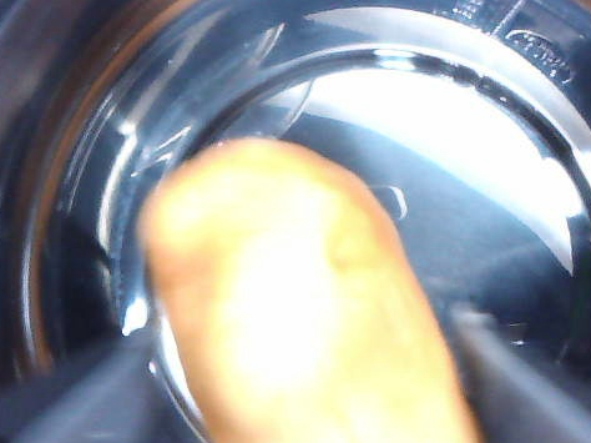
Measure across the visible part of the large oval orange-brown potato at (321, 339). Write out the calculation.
Physical size ≈ 5.1 cm
Opposite edges: (189, 387), (426, 302)
Size in pixels = √((426 - 189)² + (387 - 302)²) = 252 px
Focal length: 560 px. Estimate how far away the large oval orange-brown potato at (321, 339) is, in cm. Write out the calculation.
Distance = focal length × physical size / size in pixels = 560 × 5.1 / 252 = 11.3 cm
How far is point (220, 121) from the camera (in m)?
0.166
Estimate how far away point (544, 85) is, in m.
0.164
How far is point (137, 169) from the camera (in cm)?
15.9
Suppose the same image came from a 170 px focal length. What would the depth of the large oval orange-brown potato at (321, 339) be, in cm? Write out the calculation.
Distance = focal length × physical size / size in pixels = 170 × 5.1 / 252 = 3.4 cm
